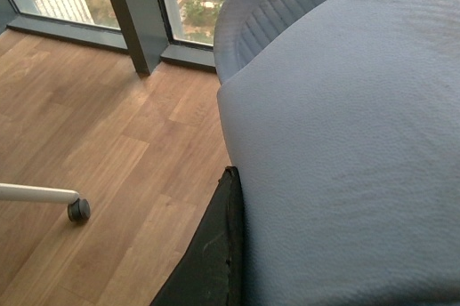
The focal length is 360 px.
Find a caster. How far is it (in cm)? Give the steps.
Location: (78, 209)
Edges: (79, 198), (79, 221)
Apparent size = 221 - 198 = 23 px
True size ~ 5.6 cm
Depth = focal length * true size / apparent size = 360 * 5.6 / 23 = 87.7 cm
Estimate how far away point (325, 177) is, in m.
0.068
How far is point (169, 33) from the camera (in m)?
1.273
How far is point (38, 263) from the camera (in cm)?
81.2
